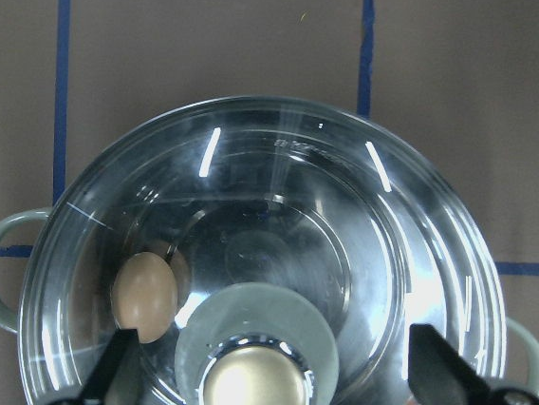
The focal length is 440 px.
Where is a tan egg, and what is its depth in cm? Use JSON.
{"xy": [143, 293], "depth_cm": 27.8}
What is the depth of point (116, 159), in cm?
22.6
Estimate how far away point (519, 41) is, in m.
0.338
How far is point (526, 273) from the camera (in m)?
0.341
